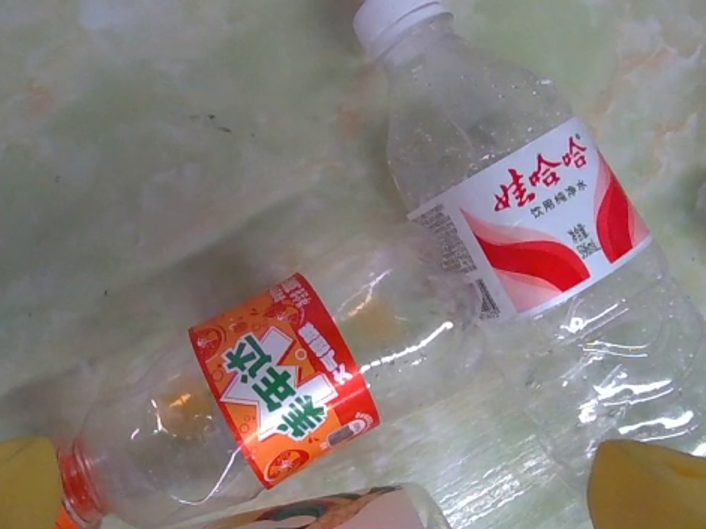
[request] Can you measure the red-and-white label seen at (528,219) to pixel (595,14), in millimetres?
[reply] 139
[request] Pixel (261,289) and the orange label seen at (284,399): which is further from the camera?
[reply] pixel (261,289)
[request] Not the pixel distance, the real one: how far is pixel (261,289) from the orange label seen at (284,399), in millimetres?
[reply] 68
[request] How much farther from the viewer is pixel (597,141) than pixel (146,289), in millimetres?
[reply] 42
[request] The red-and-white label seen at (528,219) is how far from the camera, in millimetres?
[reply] 187
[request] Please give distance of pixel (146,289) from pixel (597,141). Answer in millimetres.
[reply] 201
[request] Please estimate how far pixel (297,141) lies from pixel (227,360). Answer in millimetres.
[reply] 103
